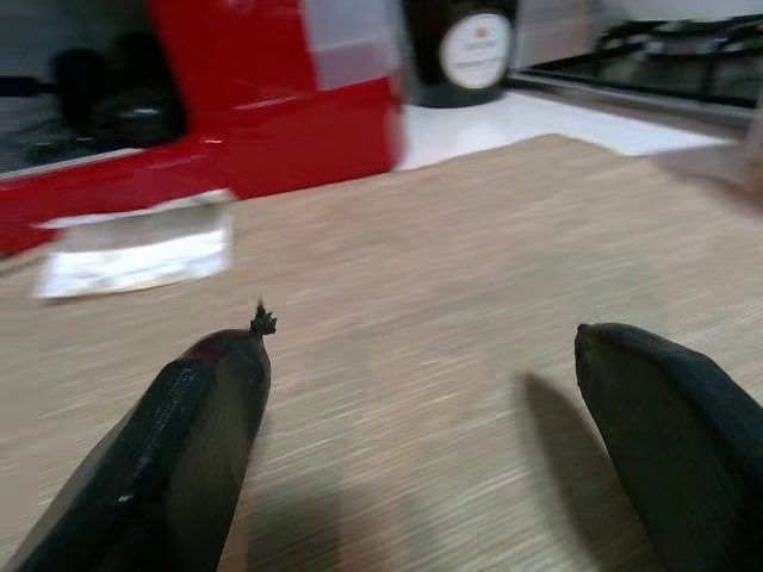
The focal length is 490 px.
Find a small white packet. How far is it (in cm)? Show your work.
Pixel: (137, 249)
Opposite edges: (44, 265), (232, 230)
Apparent span = √((232 − 44)² + (265 − 230)²) = 191 px
Real span ≈ 7.9 cm
Depth = focal length × real span ÷ apparent span = 490 × 7.9 ÷ 191 = 20.3 cm
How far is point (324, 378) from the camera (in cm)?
12.9
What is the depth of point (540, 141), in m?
0.281
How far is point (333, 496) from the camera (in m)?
0.099
